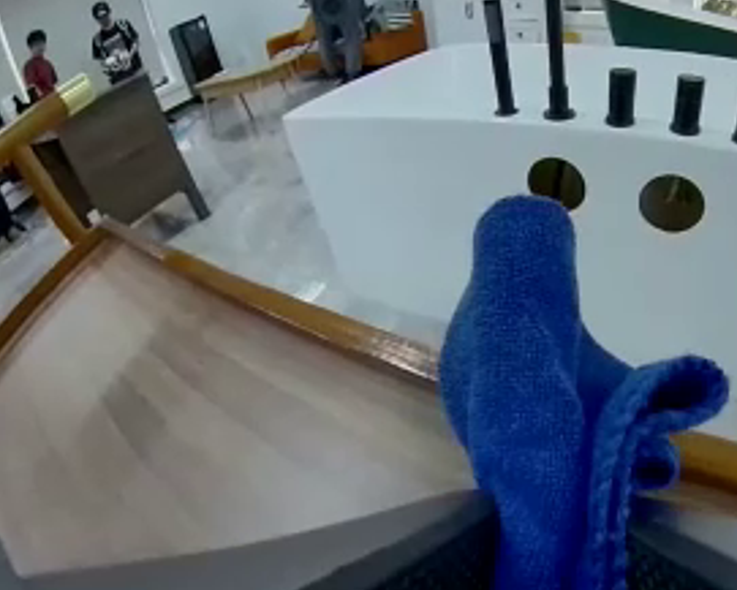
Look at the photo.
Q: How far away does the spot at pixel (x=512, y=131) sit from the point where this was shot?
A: approximately 641 millimetres
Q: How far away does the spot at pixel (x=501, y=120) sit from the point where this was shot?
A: approximately 646 millimetres
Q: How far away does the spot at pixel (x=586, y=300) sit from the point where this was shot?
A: approximately 763 millimetres
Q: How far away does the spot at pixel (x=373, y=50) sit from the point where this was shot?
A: approximately 3531 millimetres
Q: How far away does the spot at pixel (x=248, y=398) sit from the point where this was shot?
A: approximately 193 millimetres
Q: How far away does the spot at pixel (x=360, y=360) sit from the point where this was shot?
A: approximately 175 millimetres
